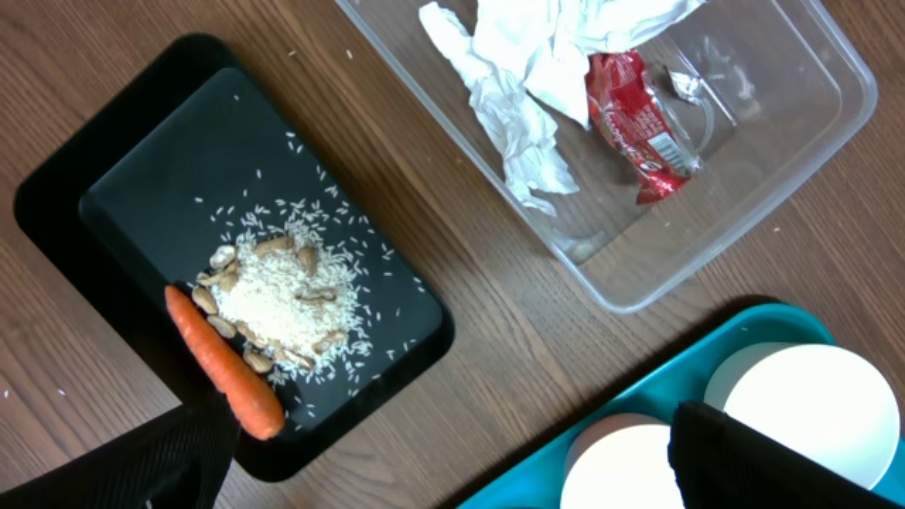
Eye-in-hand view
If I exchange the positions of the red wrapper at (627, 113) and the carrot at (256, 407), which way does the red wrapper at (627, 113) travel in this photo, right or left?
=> left
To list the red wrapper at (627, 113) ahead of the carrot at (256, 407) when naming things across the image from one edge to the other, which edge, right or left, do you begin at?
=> right
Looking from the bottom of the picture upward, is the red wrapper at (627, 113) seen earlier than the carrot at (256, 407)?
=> no
